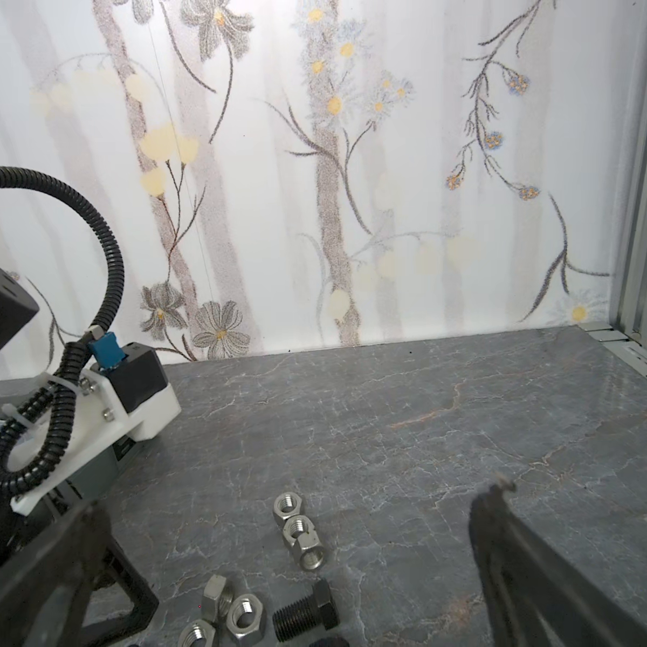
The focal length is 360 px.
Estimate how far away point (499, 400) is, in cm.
39.5
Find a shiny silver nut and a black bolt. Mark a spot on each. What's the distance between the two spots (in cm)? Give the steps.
Shiny silver nut: pixel (218, 594), depth: about 24.9 cm
Black bolt: pixel (311, 612), depth: about 23.3 cm
Gap across the image: about 6.2 cm
Depth gap = 24.9 - 23.3 = 1.6 cm
Straight-line distance = sqrt(gap across the image^2 + depth gap^2) = sqrt(6.2^2 + 1.6^2) = 6.4 cm
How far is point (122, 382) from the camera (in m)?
0.203
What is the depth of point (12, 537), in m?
0.163
